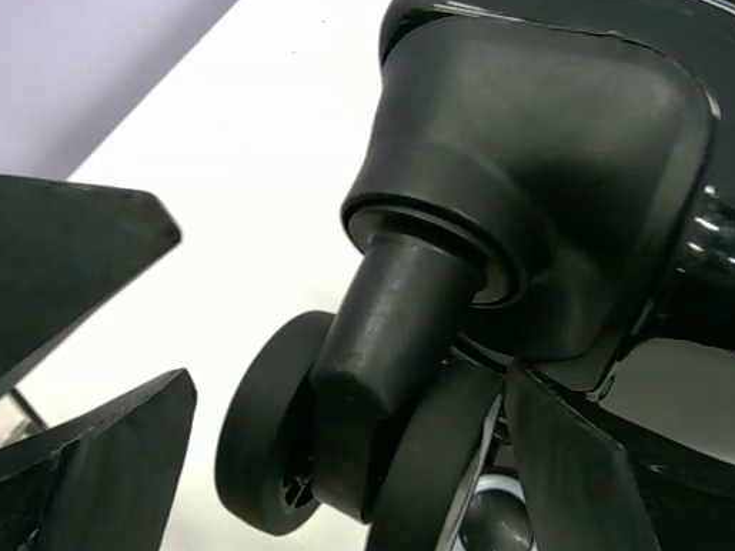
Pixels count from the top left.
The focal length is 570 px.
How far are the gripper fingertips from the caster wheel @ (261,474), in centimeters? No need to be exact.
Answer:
4
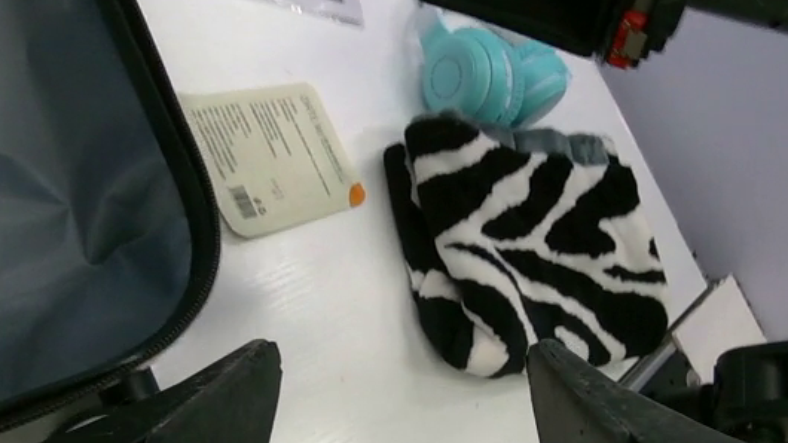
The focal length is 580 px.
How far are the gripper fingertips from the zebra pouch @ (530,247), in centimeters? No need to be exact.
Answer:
32
